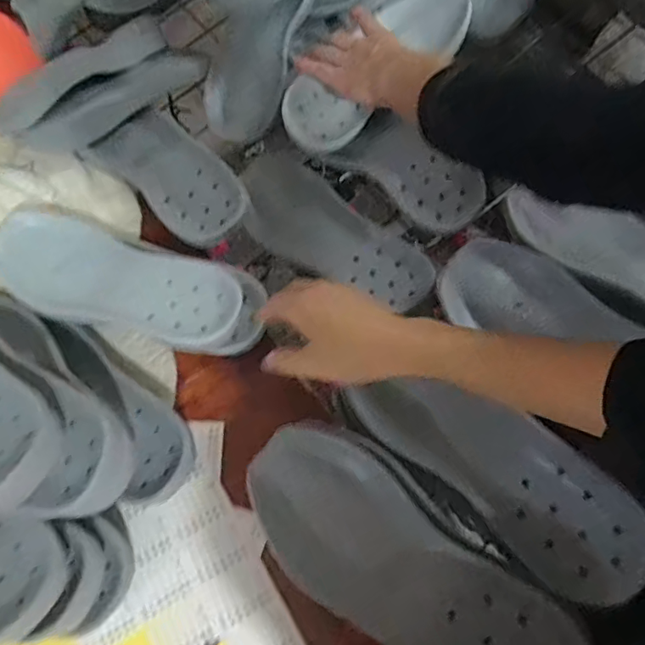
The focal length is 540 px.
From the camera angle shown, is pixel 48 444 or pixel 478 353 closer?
pixel 478 353

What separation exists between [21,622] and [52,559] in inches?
1.89

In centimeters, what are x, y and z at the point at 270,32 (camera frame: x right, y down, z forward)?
(-6.4, -35.7, 66.7)

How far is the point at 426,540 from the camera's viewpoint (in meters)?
0.434

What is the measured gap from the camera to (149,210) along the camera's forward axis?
61.9cm

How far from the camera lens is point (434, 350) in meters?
0.351

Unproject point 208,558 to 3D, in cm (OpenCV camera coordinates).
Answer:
(-10.9, 22.7, 51.5)

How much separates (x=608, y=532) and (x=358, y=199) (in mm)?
411

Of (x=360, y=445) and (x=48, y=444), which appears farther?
(x=360, y=445)

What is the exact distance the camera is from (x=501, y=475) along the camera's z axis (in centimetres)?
45.5

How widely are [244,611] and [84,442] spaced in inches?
8.51

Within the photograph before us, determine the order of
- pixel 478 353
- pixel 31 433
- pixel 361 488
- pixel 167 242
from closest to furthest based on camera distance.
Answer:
pixel 478 353, pixel 31 433, pixel 361 488, pixel 167 242

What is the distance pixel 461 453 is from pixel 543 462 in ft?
0.228

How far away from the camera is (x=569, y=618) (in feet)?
1.263

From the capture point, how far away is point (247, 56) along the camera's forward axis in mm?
675

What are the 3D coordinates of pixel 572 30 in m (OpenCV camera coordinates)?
(0.356, -0.415, 0.767)

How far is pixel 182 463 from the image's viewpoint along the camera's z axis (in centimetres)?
50.6

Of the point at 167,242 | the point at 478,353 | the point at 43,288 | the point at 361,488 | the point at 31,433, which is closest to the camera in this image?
the point at 478,353

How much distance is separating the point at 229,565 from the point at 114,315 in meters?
0.268

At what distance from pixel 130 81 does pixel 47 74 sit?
9.2cm

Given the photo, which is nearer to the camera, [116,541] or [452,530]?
[452,530]

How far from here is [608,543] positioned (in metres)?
0.403

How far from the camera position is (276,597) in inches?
19.71
